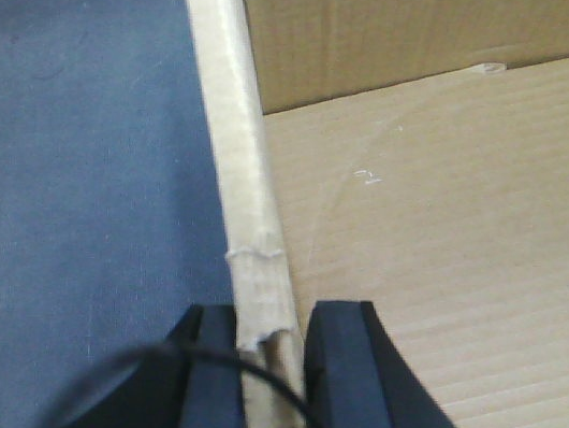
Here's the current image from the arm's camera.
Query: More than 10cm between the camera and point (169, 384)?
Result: No
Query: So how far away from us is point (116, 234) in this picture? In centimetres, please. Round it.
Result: Its depth is about 52cm.
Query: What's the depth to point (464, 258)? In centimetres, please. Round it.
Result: I'd estimate 29cm.
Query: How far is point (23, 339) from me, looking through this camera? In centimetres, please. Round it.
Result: Point (23, 339) sits about 46cm away.
